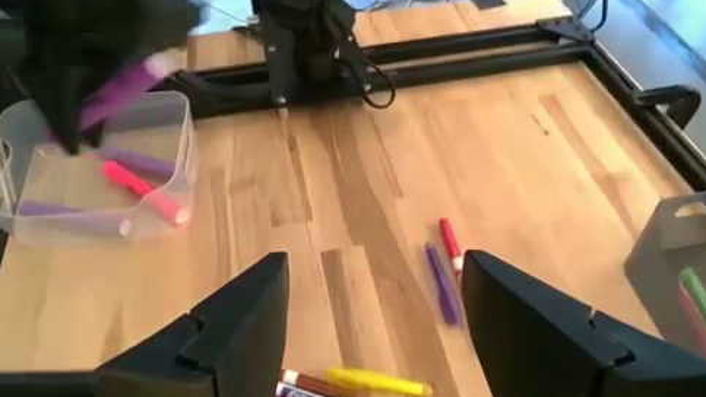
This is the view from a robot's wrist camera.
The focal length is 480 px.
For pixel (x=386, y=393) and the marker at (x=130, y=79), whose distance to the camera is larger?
Pixel (x=386, y=393).

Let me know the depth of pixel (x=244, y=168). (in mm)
537 millimeters.

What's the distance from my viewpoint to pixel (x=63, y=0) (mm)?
263 millimeters.

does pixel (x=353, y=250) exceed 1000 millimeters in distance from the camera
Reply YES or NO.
NO.

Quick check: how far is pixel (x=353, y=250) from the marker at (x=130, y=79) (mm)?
256 millimeters.

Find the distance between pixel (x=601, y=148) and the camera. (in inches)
21.8 inches.

